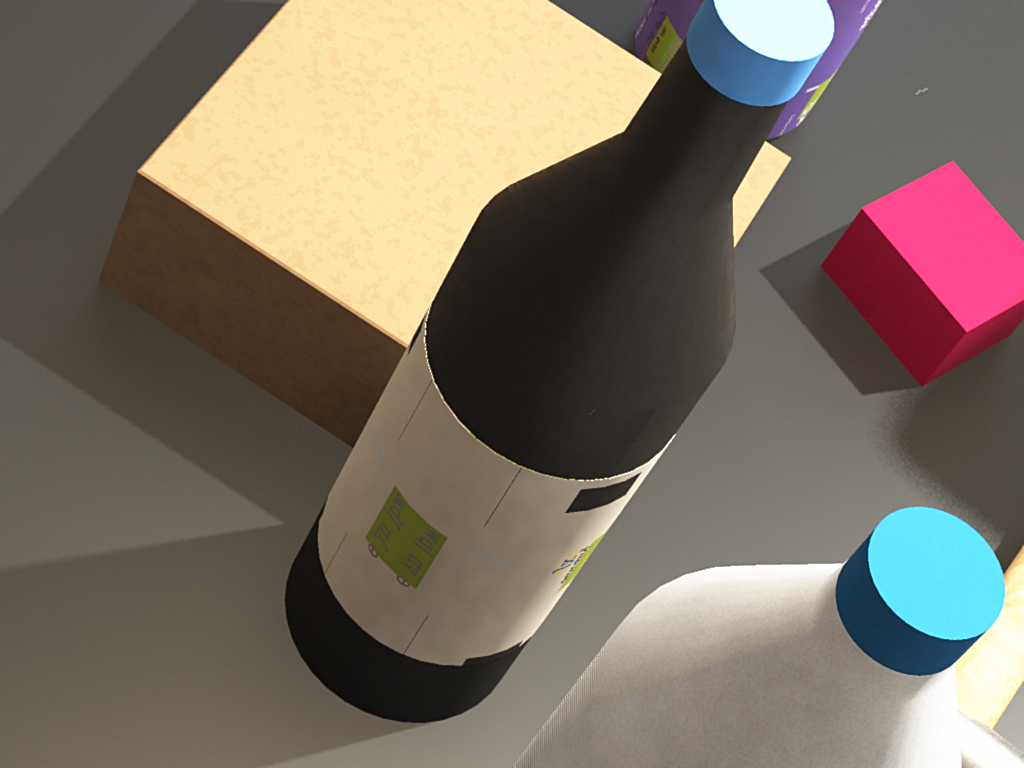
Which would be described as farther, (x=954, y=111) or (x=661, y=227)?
(x=954, y=111)

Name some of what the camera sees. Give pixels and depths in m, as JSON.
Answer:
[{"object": "block", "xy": [932, 272], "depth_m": 0.972}]

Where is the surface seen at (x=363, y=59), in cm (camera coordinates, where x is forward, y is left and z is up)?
(90.5, 4.9, 10.7)

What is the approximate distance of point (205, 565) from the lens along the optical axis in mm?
855

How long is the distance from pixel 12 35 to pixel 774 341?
288 millimetres

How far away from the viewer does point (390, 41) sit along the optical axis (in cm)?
91.3

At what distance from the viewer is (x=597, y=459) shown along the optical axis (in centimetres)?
72.3

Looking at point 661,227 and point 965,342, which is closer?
point 661,227

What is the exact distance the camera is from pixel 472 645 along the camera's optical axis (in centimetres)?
80.8

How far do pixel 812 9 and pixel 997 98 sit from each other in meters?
0.467

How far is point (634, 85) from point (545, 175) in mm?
241

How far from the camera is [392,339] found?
0.848m

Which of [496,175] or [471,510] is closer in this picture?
[471,510]

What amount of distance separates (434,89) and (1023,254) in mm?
233

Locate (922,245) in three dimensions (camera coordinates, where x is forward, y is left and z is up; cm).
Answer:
(97.8, -14.7, 4.9)

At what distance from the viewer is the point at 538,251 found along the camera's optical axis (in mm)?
691

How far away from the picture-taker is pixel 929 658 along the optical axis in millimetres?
544

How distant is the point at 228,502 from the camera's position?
2.855 feet
